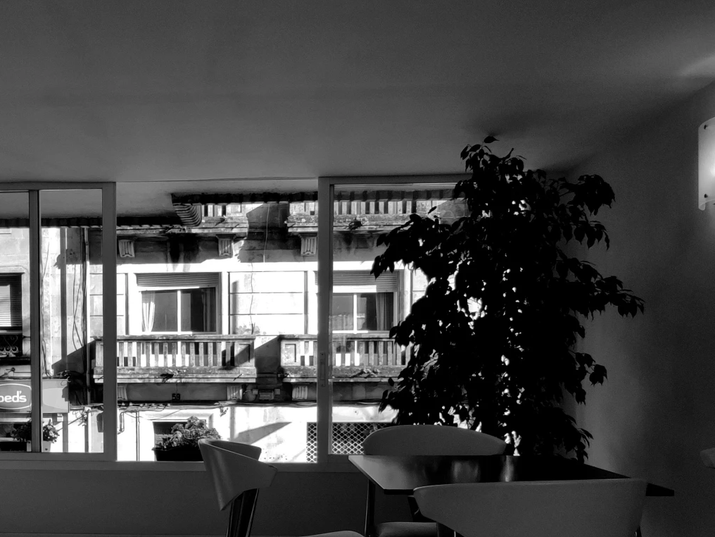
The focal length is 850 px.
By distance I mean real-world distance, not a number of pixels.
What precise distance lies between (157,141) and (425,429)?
2.06 m

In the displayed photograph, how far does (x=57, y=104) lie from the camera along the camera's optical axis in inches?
150

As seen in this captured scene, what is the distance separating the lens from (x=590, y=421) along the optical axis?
5.17m

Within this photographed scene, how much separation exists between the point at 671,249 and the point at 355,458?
211cm

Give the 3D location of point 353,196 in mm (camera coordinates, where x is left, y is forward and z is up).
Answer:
(51, 5740, 446)

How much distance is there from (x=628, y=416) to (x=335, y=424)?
177 cm

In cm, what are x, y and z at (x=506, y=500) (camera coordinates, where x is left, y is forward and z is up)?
(-33, 198, -53)

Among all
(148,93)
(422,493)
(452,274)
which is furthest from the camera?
(452,274)

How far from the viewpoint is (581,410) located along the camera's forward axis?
5.30 metres

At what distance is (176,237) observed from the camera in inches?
226

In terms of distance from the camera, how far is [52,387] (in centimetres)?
532

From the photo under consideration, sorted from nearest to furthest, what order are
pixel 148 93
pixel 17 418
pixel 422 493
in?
1. pixel 422 493
2. pixel 148 93
3. pixel 17 418

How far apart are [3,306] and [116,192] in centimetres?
105

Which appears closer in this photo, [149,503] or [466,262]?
[466,262]

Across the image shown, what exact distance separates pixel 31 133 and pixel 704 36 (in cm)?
297

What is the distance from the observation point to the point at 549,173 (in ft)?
18.4

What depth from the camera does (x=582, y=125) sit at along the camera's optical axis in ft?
15.1

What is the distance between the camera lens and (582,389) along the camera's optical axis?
443 centimetres

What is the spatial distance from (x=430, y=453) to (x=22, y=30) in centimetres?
235

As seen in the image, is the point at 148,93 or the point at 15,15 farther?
the point at 148,93

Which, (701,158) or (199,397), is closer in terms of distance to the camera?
(701,158)

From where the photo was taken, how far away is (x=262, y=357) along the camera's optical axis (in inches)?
226

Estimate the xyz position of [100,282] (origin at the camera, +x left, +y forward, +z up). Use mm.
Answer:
(1693, 5455, -84)
